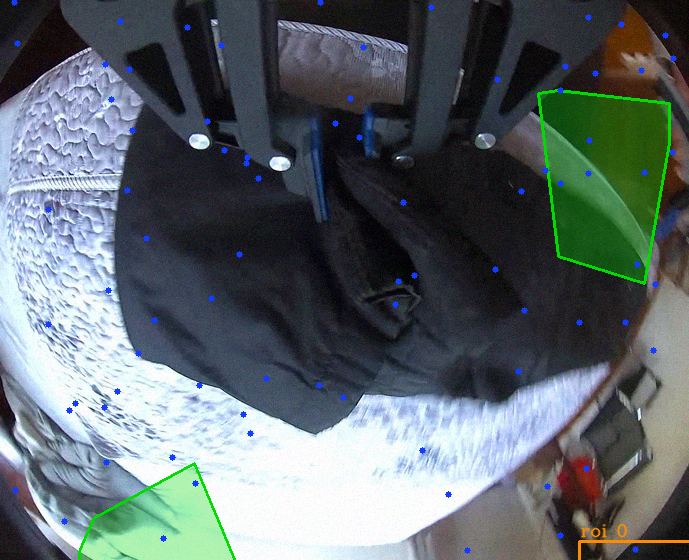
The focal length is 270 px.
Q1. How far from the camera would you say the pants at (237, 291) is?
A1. around 138 mm

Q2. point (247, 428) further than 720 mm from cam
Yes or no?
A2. no

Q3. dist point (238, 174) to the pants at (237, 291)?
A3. around 64 mm

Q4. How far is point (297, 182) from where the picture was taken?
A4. around 90 mm

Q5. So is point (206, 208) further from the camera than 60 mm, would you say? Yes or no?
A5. yes

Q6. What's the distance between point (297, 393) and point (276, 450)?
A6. around 300 mm

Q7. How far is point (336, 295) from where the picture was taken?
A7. around 138 mm

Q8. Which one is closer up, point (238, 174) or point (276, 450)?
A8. point (238, 174)

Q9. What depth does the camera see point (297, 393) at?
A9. around 166 mm

